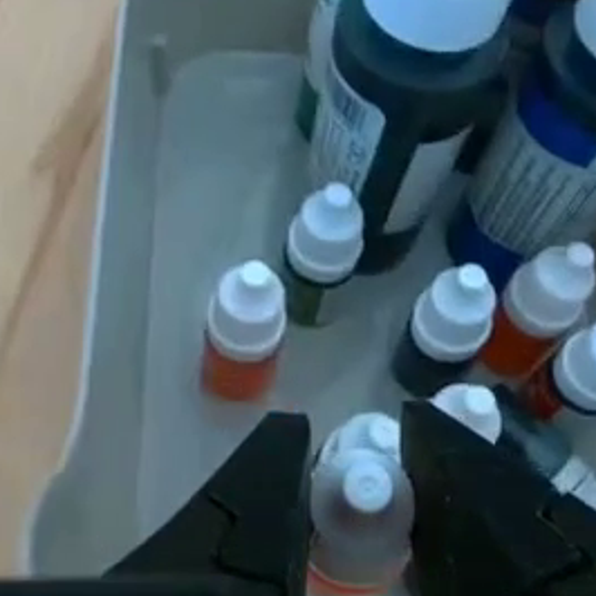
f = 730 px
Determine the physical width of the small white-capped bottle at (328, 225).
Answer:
0.016 m.
